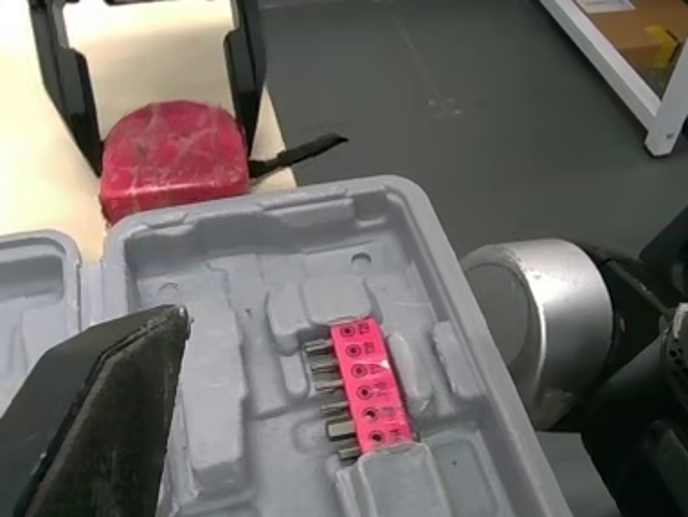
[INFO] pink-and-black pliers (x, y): Pink-and-black pliers not found.
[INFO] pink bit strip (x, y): column 375, row 402
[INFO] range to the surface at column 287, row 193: 27 cm.
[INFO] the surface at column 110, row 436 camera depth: 7 cm.
